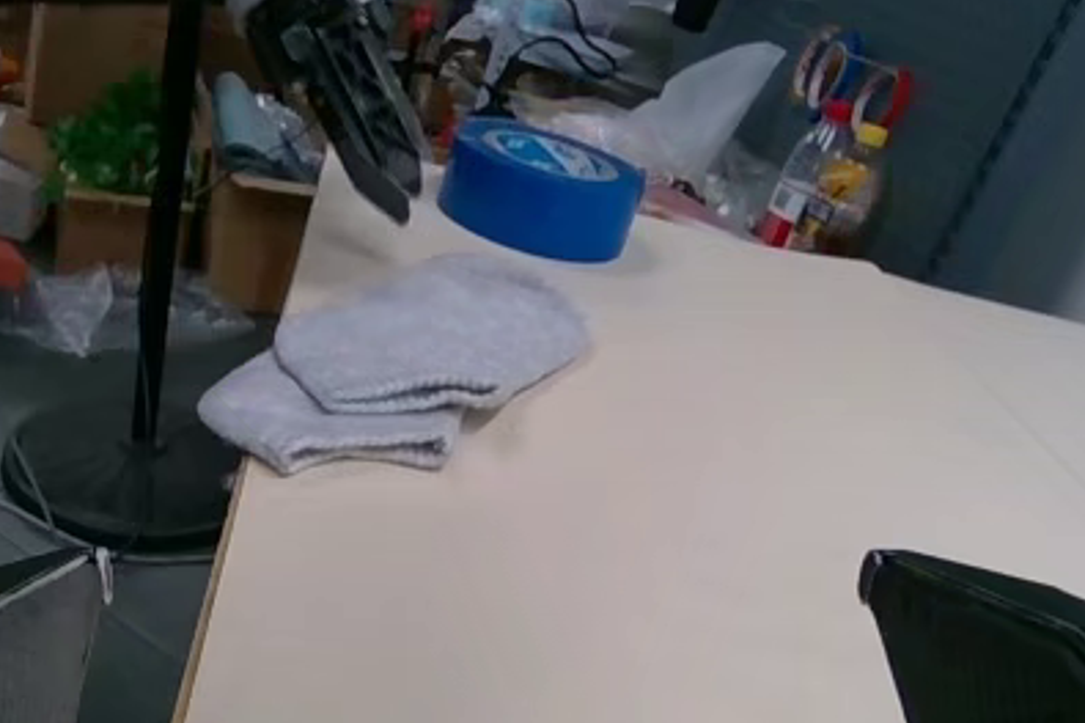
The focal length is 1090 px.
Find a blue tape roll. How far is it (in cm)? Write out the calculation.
Pixel: (537, 191)
Endpoints: (450, 164), (631, 221)
Size in pixels = √((631 − 450)² + (221 − 164)²) = 190 px
Physical size ≈ 11.0 cm
Depth = focal length × physical size / size in pixels = 1090 × 11.0 / 190 = 63.1 cm
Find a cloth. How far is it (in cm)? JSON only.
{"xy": [256, 408], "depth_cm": 37.3}
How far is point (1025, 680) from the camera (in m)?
0.077
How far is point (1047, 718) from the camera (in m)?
0.074
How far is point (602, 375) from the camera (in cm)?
44.5
